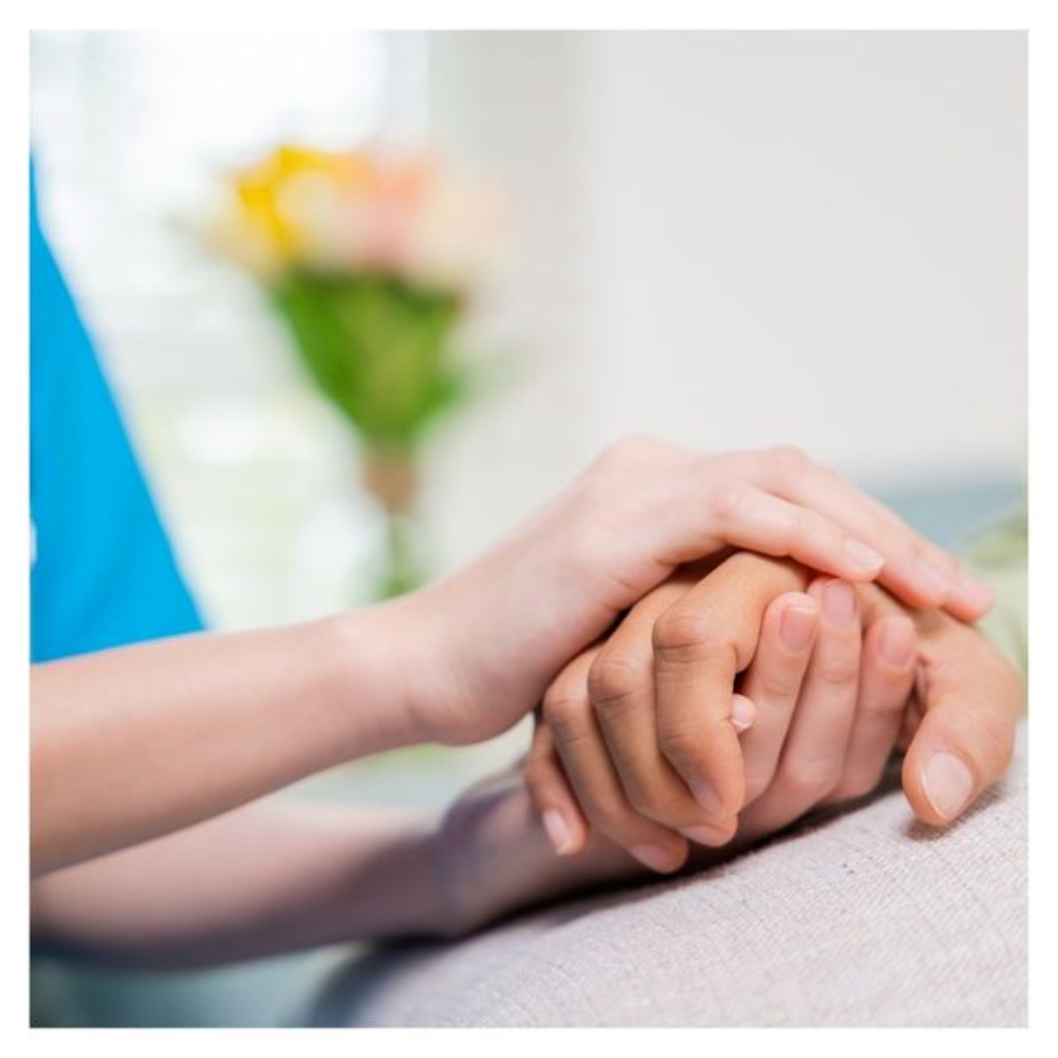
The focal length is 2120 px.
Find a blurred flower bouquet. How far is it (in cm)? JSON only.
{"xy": [369, 298], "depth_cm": 196.7}
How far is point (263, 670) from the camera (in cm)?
92.0
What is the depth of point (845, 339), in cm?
234.2
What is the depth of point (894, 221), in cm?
227.0
